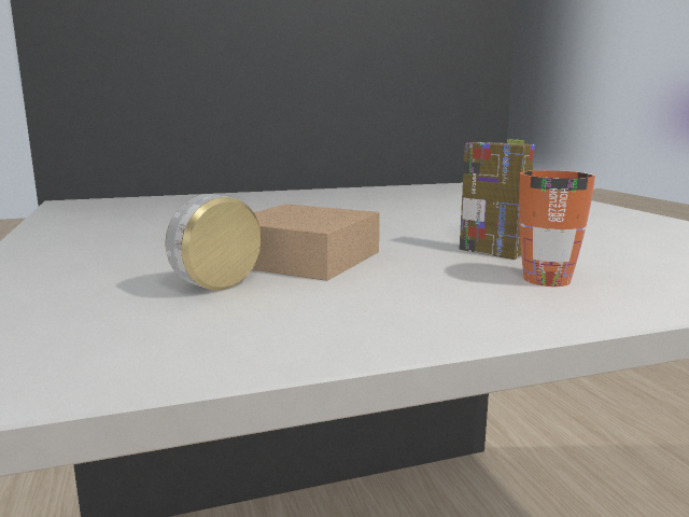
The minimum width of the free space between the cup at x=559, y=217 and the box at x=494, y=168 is 0.043 m.
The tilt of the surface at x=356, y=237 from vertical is 0 degrees.
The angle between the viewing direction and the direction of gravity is 75 degrees.
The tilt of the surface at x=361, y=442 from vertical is 0 degrees.
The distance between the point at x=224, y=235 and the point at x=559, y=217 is 0.298 m.
